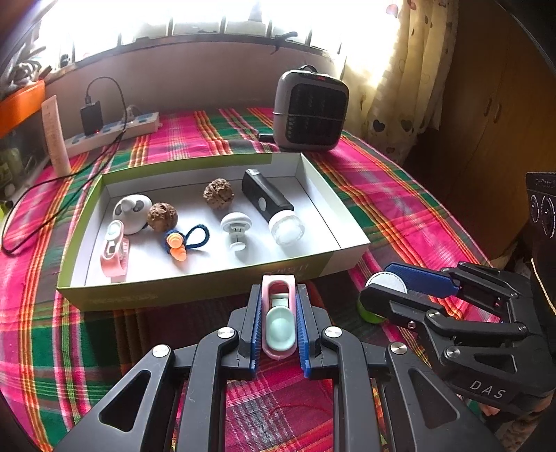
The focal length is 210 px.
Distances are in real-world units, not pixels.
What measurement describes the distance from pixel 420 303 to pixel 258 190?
0.166 m

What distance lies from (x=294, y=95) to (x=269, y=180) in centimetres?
13.8

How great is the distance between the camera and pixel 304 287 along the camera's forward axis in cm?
11.4

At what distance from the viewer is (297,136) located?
0.306m

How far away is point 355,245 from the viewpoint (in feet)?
0.499

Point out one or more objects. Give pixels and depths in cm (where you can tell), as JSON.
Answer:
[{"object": "white tube", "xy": [56, 136]}, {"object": "white hook", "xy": [236, 228], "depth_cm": 17.1}, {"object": "open cardboard box", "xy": [351, 249], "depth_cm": 15.3}, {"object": "grey fan heater", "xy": [309, 109], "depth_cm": 27.7}, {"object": "black torch", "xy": [269, 205], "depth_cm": 19.2}]

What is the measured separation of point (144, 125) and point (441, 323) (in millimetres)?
485

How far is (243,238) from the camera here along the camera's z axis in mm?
188

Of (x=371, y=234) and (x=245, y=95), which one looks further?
(x=245, y=95)

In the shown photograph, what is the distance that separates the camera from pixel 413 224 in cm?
25.0

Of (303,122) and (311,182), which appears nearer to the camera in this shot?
(311,182)

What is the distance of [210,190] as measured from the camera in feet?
0.628

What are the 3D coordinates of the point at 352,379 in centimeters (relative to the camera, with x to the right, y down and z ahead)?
(2.3, 4.4, 5.3)

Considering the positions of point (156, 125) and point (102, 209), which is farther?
point (156, 125)

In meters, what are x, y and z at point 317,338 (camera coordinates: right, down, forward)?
(0.016, 0.040, 0.076)

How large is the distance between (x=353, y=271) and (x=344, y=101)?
0.861 feet

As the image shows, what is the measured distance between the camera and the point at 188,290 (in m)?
0.125

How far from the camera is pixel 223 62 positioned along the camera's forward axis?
0.415m
